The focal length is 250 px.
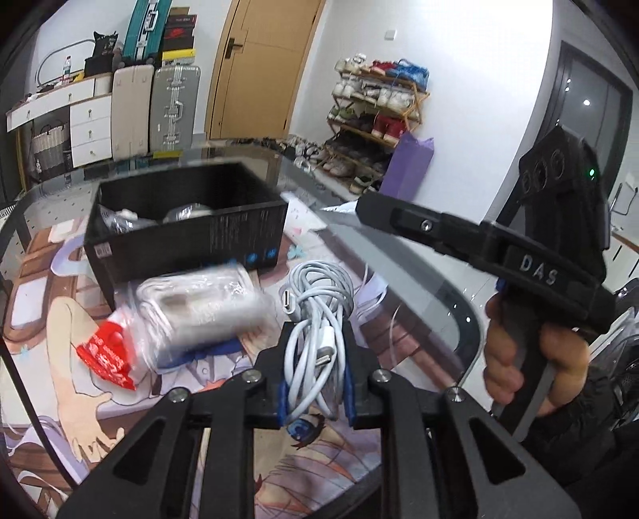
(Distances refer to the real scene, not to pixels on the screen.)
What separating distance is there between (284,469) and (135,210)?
0.278 metres

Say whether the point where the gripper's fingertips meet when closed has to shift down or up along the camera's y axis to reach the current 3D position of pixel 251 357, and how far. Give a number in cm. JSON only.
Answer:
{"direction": "down", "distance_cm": 3.7}

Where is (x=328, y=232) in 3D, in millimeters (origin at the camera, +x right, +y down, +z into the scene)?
(14, -45, 344)

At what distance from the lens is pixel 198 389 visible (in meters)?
0.143

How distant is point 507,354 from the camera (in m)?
0.114

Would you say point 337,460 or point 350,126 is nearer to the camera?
point 337,460

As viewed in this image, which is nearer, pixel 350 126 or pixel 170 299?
pixel 170 299

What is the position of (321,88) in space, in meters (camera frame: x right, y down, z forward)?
(0.032, -1.728, 1.954)

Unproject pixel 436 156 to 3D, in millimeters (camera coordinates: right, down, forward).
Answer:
(766, -702, 1339)

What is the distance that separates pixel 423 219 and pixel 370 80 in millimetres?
1790

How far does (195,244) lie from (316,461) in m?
0.180

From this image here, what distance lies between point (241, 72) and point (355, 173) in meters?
1.477

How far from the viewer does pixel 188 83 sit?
3.830ft

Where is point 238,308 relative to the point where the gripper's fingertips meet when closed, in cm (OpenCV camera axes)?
(-5.3, -0.6, 2.7)

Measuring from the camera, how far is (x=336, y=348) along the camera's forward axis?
9.6 centimetres

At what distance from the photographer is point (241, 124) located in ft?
6.854

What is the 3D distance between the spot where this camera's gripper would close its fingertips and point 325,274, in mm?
34

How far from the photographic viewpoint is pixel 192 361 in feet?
0.517

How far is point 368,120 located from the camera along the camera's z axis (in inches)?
58.13

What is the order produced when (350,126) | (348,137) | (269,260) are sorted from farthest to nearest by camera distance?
1. (348,137)
2. (350,126)
3. (269,260)

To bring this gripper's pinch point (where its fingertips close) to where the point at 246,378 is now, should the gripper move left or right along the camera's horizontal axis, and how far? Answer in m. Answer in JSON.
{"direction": "left", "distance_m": 0.025}

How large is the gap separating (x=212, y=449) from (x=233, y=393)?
2.5 centimetres

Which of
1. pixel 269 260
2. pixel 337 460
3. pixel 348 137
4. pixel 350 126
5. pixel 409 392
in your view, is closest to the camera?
pixel 409 392

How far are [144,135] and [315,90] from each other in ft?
5.451

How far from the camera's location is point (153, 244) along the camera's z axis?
14.7 cm

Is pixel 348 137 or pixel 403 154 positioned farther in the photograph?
pixel 348 137

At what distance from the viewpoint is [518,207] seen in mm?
1517
